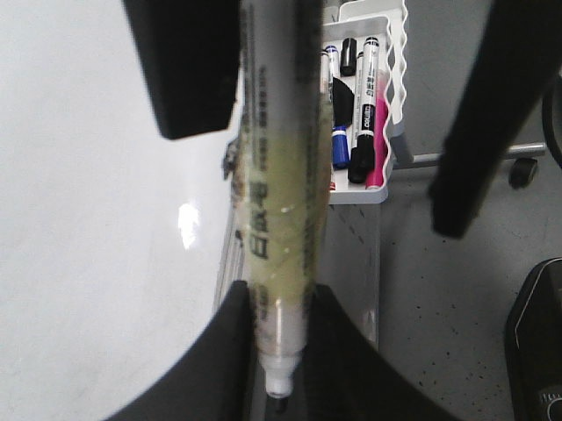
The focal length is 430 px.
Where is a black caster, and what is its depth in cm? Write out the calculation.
Position in the image: (523, 170)
Endpoints: (514, 187), (529, 158)
Size in the image = sqrt((529 - 514)**2 + (187 - 158)**2) = 33 px
True size ~ 7.8 cm
Distance = focal length * true size / size in the image = 430 * 7.8 / 33 = 101.6 cm
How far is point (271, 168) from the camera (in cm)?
7.4
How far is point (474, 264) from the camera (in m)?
0.959
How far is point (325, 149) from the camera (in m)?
0.084
